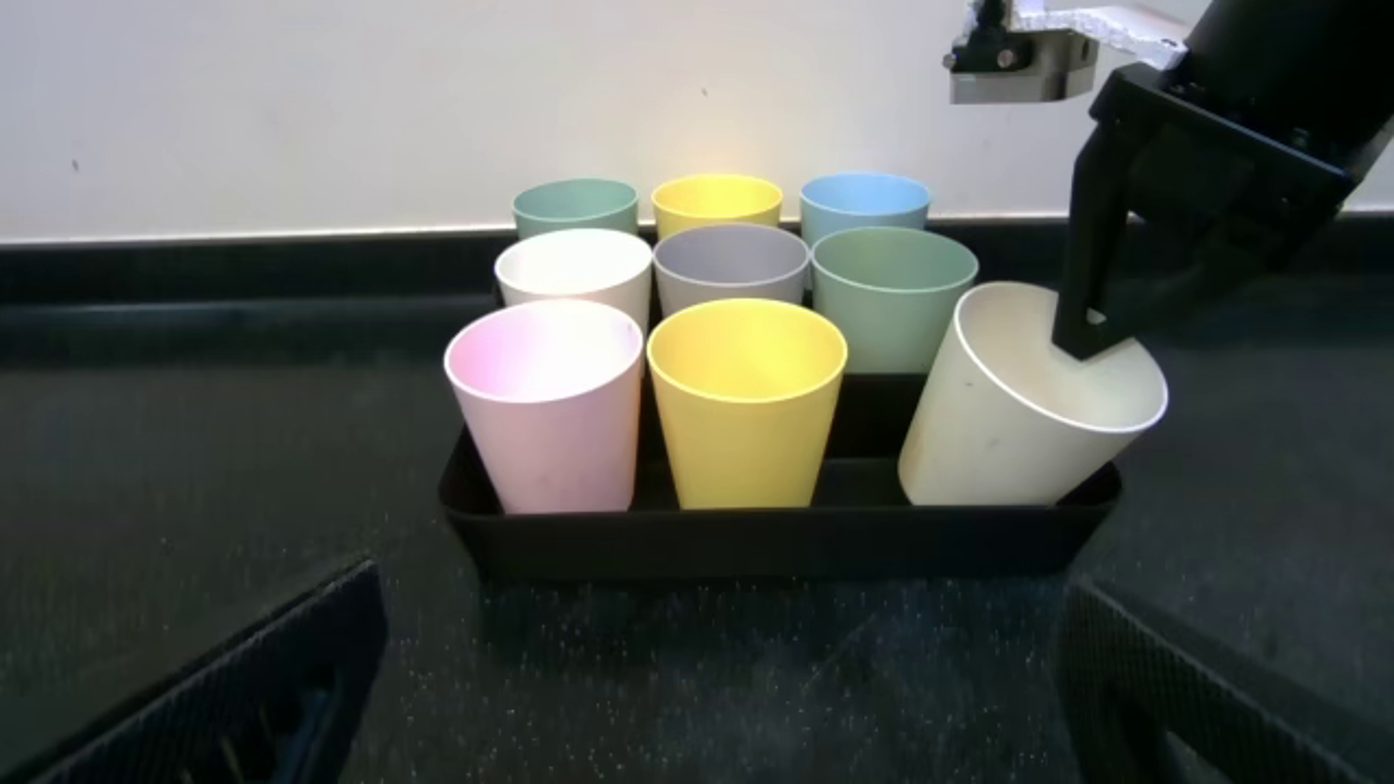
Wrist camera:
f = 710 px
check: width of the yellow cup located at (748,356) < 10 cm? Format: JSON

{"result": true}

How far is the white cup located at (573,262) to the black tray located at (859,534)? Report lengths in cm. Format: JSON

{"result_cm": 21.7}

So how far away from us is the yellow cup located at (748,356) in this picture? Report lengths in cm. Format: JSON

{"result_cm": 33.7}

